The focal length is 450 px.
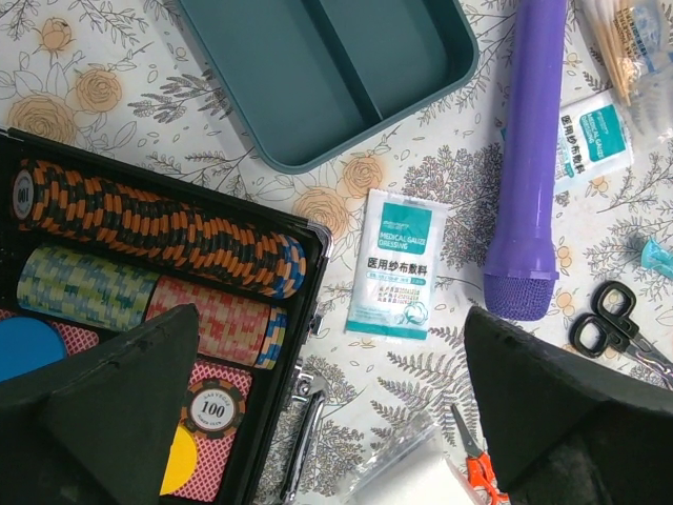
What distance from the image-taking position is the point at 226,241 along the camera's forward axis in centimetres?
26.3

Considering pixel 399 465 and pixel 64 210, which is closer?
pixel 64 210

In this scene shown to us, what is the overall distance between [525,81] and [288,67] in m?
0.156

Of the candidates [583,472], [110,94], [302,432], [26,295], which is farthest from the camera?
[302,432]

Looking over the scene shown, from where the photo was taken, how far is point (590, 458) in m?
0.074

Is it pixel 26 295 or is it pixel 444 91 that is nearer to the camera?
pixel 26 295

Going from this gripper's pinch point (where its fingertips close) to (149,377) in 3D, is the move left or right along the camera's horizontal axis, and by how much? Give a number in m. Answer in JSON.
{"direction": "left", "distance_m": 0.042}

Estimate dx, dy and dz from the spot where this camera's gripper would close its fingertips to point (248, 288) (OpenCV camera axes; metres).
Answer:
(-0.050, 0.002, 0.127)

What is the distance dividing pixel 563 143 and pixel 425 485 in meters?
0.264

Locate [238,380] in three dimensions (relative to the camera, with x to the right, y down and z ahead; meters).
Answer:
(-0.063, 0.081, 0.287)

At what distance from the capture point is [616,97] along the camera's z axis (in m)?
0.337

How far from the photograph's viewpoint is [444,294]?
0.330 metres

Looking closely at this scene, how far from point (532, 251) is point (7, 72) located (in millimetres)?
344

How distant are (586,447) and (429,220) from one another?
253mm

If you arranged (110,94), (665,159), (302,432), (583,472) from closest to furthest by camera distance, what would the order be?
(583,472)
(110,94)
(302,432)
(665,159)

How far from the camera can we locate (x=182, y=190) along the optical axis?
0.261 metres

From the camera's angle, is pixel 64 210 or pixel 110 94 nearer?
pixel 64 210

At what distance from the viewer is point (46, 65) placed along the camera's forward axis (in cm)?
27.5

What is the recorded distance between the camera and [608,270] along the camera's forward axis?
0.350 meters

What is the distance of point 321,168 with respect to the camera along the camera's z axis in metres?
0.308

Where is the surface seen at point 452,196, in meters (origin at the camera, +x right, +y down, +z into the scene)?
(0.083, -0.040, 0.324)

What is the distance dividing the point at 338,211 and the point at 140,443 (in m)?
0.225

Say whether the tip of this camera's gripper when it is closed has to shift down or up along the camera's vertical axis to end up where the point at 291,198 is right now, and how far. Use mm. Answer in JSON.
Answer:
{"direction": "up", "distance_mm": 57}

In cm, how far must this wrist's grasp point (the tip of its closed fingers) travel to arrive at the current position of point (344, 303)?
17.0

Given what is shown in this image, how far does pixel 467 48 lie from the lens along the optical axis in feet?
0.963

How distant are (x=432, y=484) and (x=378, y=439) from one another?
4.8 cm

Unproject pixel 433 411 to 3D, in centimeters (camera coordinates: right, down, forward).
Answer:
(7.3, 11.9, 33.6)
